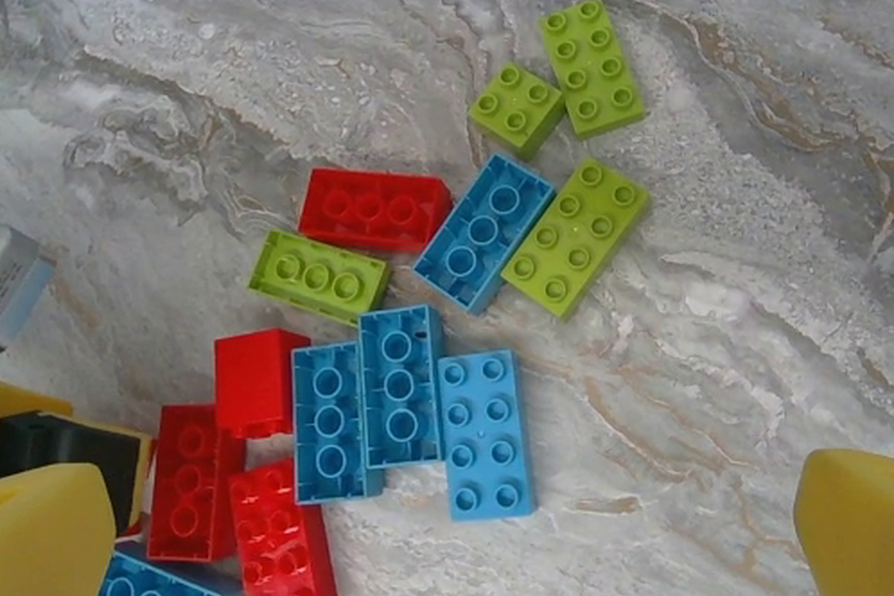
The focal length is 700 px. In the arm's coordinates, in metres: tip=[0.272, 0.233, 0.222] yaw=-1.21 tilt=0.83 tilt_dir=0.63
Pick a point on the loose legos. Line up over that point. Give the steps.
Loose legos: pixel (410, 388)
Spot straight below the gripper: (596, 481)
Gap right in the picture: about -0.073 m
Gap up in the picture: about 0.038 m
Picture right, in the arm's axes = (cos(yaw), sin(yaw)) = (cos(-1.21), sin(-1.21)) = (0.353, -0.936)
Picture up, in the arm's axes = (-sin(yaw), cos(yaw)) = (0.936, 0.353)
Move = gap right * picture right + gap up * picture up = -0.073 * (0.353, -0.936) + 0.038 * (0.936, 0.353) = (0.010, 0.082) m
New position = tip + move = (0.272, 0.233) + (0.010, 0.082) = (0.282, 0.315) m
Length of the move = sqrt(0.010^2 + 0.082^2) = 0.083 m
Lined up to begin with (within 0.02 m)? 0.083 >= 0.02, so no
